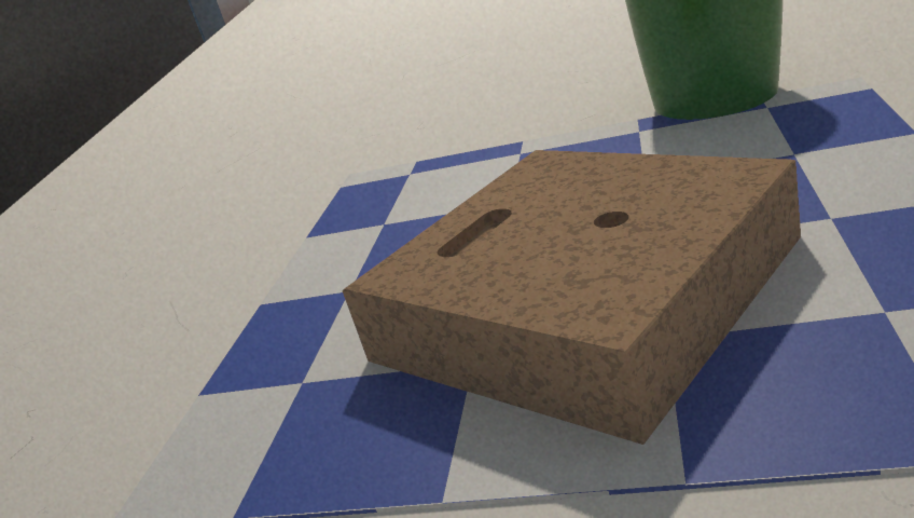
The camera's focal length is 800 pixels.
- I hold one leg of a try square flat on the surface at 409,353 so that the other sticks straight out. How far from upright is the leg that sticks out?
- 90°
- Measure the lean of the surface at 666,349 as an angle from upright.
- 0°
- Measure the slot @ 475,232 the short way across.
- 1.1 cm
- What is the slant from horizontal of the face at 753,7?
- 85°
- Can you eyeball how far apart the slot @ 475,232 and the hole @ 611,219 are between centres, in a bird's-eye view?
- 4.5 cm
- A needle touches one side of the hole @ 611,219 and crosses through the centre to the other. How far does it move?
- 1.1 cm
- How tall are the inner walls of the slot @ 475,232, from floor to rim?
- 0.5 cm
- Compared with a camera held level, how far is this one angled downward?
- 26°
